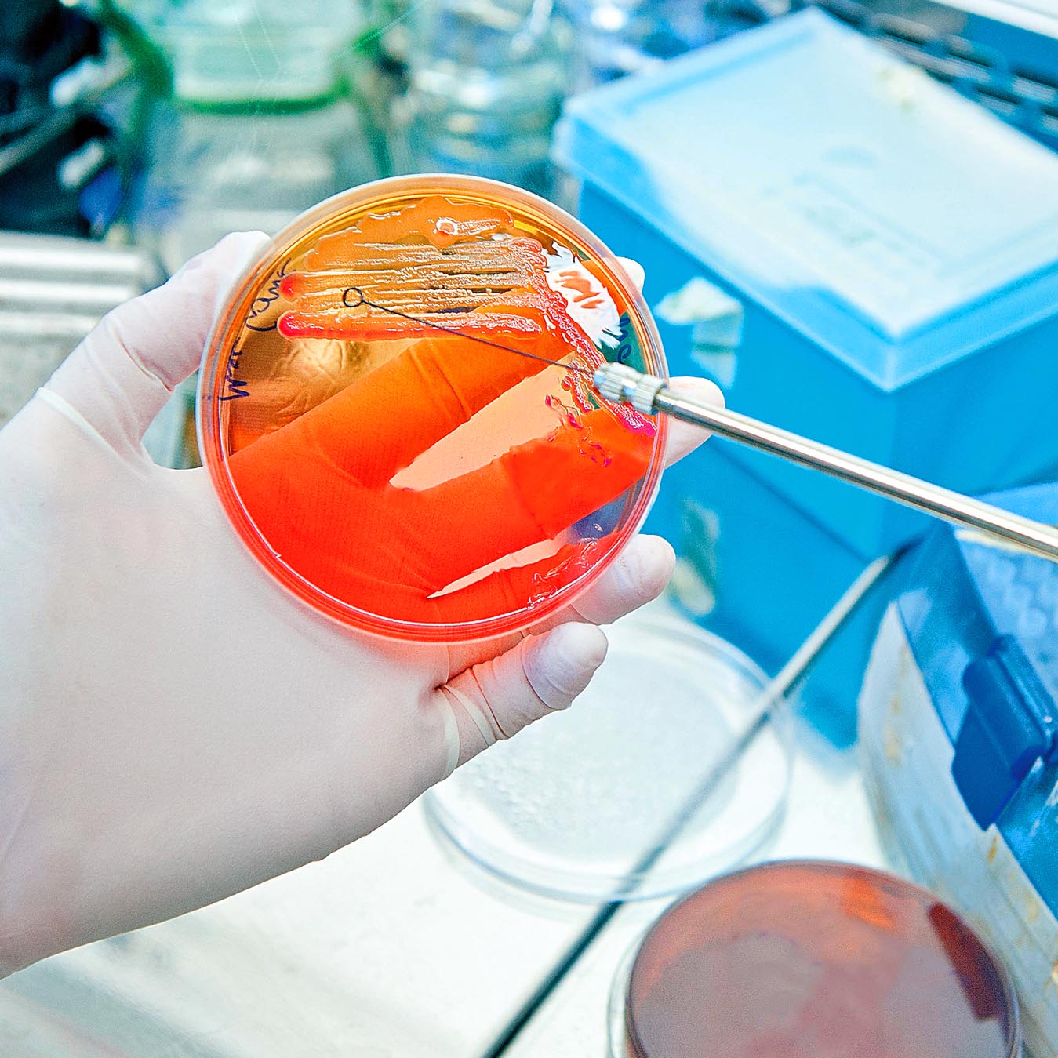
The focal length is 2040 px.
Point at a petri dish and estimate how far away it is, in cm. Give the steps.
Position in the image: (433, 409)
Endpoints: (395, 179), (466, 640)
Size in pixels = sqrt((466 - 395)**2 + (640 - 179)**2) = 466 px
Physical size ~ 9.2 cm
Distance from the camera = focal length * physical size / size in pixels = 2040 * 9.2 / 466 = 40.3 cm
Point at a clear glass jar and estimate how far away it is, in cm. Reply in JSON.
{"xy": [482, 40], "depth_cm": 65.0}
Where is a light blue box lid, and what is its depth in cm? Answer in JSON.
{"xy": [852, 194], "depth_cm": 51.5}
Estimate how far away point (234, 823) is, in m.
0.400
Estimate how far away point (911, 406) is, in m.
0.478
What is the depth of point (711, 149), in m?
0.526
